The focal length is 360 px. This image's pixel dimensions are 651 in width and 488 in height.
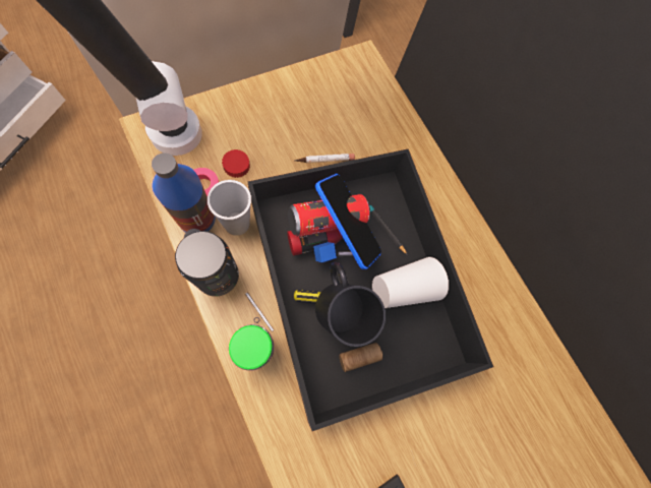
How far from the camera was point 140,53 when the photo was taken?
0.502 metres

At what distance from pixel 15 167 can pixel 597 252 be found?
1.741 metres

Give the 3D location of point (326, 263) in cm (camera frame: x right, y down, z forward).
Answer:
(0.1, 3.6, 65.7)

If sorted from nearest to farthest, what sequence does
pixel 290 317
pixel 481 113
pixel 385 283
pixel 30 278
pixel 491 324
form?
1. pixel 385 283
2. pixel 290 317
3. pixel 491 324
4. pixel 481 113
5. pixel 30 278

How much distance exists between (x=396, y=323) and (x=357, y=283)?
0.325 feet

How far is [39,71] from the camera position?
139.0 centimetres

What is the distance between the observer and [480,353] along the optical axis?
0.584m

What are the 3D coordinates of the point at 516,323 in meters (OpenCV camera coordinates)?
(0.357, 0.149, 0.674)

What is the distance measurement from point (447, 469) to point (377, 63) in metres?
0.809

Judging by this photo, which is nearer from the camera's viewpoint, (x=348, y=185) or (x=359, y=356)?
(x=359, y=356)

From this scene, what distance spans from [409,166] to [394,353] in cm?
33.8

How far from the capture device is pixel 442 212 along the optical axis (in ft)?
2.367

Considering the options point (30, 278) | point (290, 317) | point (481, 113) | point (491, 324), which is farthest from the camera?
point (30, 278)

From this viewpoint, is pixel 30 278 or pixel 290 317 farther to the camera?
pixel 30 278

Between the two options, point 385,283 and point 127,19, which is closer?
point 385,283

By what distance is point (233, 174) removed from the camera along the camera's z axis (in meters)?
0.674

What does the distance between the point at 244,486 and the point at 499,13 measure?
1354mm

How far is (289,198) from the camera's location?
2.247ft

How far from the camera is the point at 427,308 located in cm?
65.7

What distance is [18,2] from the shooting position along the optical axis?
1.467m

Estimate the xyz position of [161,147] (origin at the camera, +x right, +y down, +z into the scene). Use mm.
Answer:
(-301, -176, 660)

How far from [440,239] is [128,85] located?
21.38 inches

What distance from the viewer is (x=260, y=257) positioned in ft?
2.127
